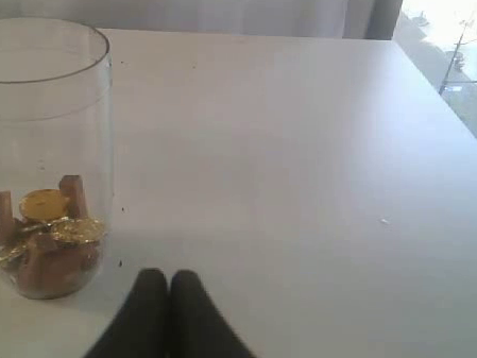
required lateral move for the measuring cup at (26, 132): left
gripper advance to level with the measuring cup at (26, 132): 0.146 m
